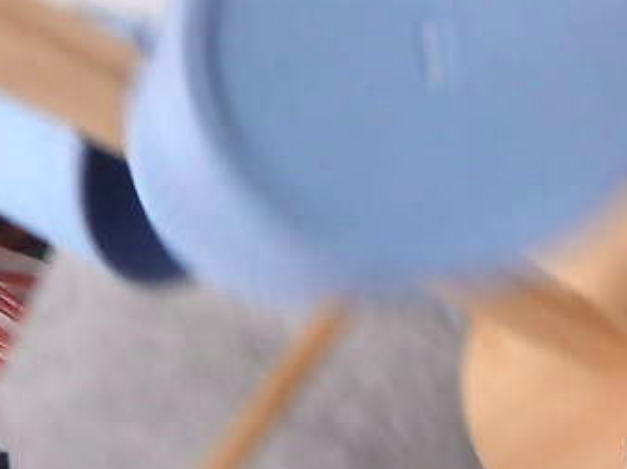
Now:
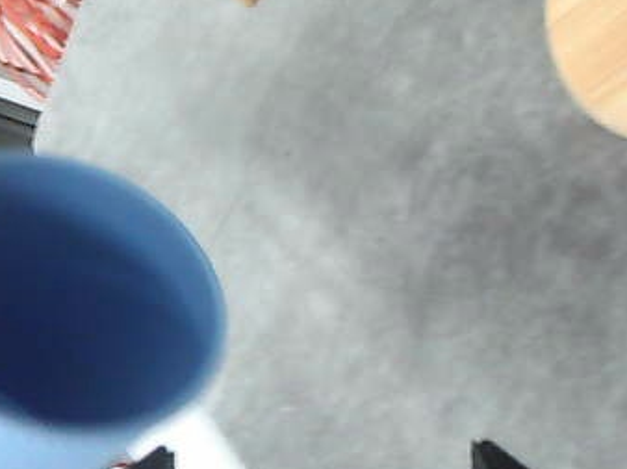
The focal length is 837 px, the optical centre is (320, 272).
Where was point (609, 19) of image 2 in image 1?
[527, 433]
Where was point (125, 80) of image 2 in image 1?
[58, 426]
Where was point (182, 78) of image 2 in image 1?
[118, 431]
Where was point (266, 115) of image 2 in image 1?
out of view
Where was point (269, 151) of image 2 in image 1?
out of view
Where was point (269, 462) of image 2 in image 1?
out of view
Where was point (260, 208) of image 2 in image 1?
out of view
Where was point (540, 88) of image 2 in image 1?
out of view
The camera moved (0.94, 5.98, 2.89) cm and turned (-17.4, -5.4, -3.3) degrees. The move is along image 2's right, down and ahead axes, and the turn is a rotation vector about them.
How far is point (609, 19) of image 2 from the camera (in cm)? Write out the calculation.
Same point in image 1: (527, 433)
Lens distortion: small
Corrected for the turn = (527, 433) rotated by (17.4, 5.4, 3.3) degrees = (607, 191)
Disparity in y = 191 − 19 = 172 px
Pixels from centre = 191 − 272 = -81 px
Depth = (focal length × move down − pixels from centre × move ahead) / disparity = (837 × 5.98 − (-81) × 2.89) / 172 = (5005.26 − (-234.09)) / 172 = 5239.35 / 172 = 30.5 cm
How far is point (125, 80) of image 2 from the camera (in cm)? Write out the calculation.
Same point in image 1: (58, 426)
Lens distortion: small
Corrected for the turn = (58, 426) rotated by (17.4, 5.4, 3.3) degrees = (143, 156)
Disparity in y = 156 − 80 = 76 px
Pixels from centre = 156 − 272 = -116 px
Depth = (focal length × move down − pixels from centre × move ahead) / disparity = (837 × 5.98 − (-116) × 2.89) / 76 = (5005.26 − (-335.24)) / 76 = 5340.5 / 76 = 70.3 cm
